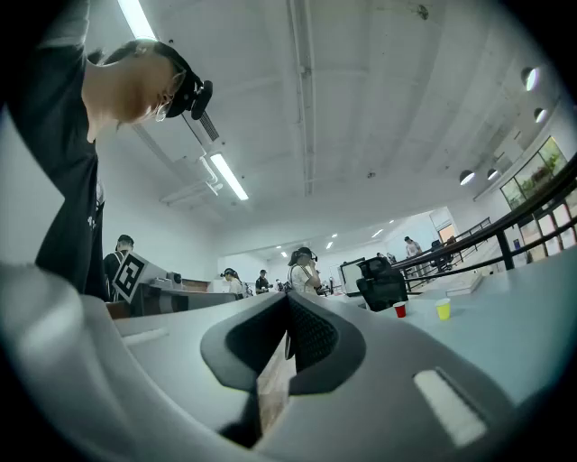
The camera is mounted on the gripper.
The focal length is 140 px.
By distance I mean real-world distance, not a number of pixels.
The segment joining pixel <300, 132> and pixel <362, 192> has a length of 2.66 m.
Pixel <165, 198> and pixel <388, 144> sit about 5.15 m from each other.
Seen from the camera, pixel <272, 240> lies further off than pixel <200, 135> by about 2.21 m.
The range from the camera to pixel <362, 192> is 3.74 m.
